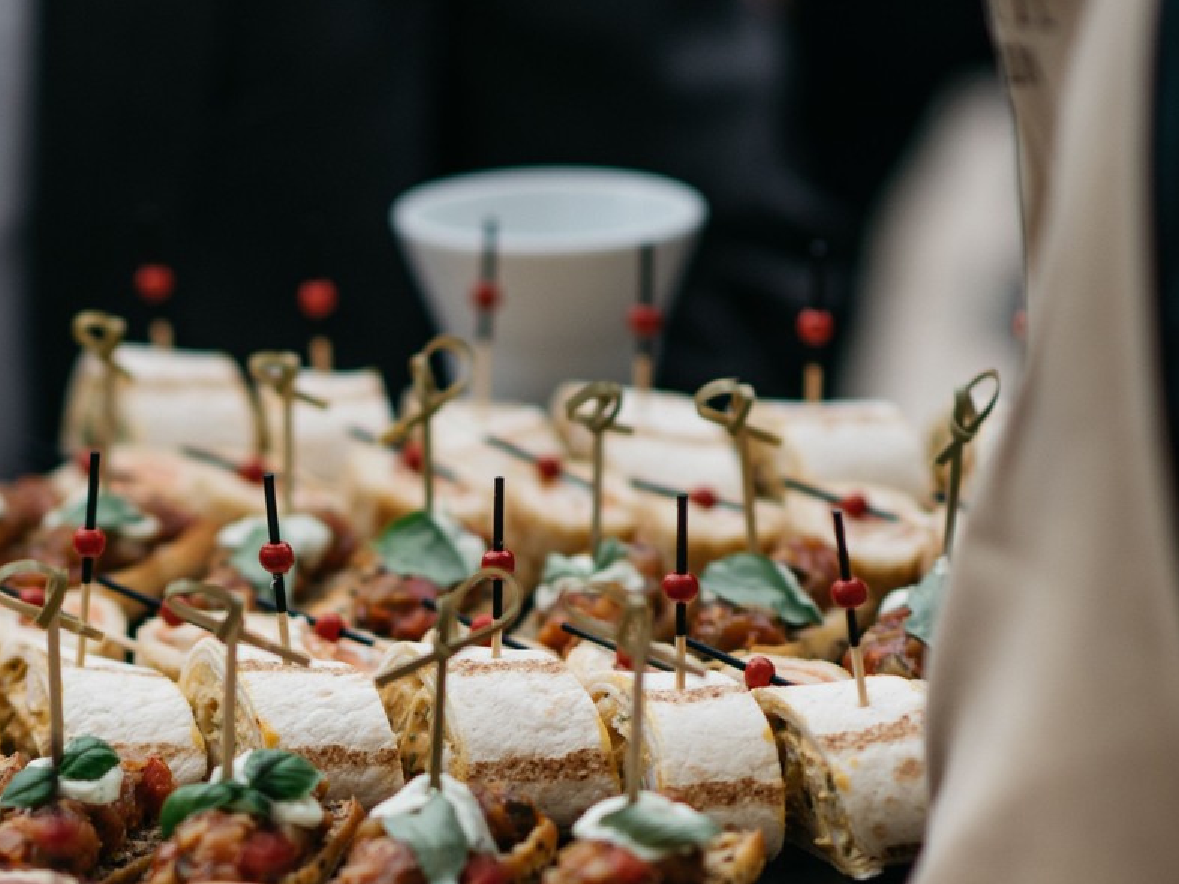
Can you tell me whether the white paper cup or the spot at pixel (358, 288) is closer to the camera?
The white paper cup
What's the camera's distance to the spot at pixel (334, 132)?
Approx. 1.288 m
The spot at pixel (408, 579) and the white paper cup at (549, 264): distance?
Approx. 0.131 m
